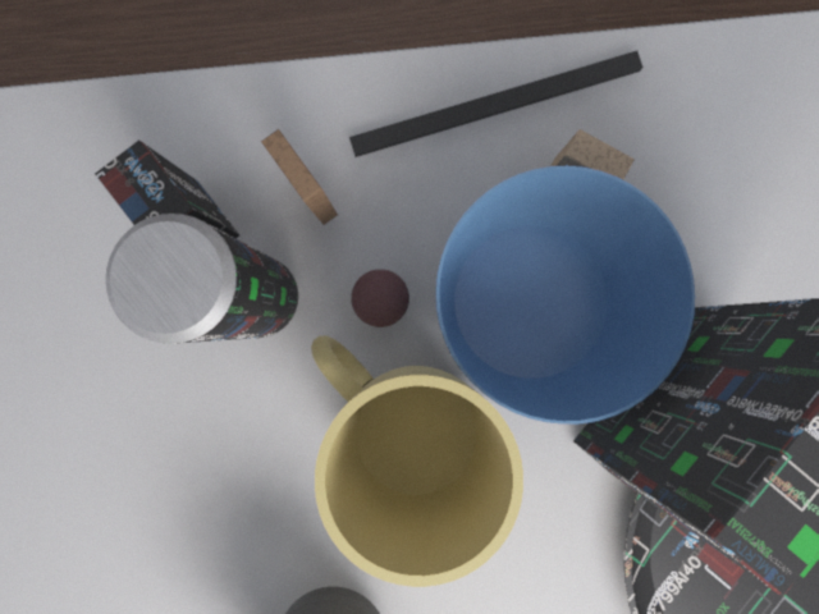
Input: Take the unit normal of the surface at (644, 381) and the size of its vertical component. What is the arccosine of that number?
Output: 88°
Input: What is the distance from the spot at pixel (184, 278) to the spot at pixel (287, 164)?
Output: 9.8 cm
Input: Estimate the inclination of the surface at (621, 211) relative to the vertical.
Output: 6°
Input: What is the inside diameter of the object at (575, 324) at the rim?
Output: 12.6 cm
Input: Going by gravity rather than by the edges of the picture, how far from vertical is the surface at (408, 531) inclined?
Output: 1°
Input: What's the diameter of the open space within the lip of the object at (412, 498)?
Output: 8.2 cm
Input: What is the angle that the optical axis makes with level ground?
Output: 88°
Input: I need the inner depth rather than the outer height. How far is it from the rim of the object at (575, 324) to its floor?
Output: 7.7 cm
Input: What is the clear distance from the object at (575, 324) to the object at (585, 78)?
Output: 6.8 cm
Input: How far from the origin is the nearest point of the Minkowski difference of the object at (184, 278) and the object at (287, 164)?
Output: 3.6 cm
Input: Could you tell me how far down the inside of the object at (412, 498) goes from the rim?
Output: 10.4 cm
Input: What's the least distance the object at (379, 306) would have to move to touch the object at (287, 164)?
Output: 4.3 cm
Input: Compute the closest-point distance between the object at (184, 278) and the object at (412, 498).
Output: 2.7 cm
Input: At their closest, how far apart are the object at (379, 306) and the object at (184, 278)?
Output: 3.5 cm
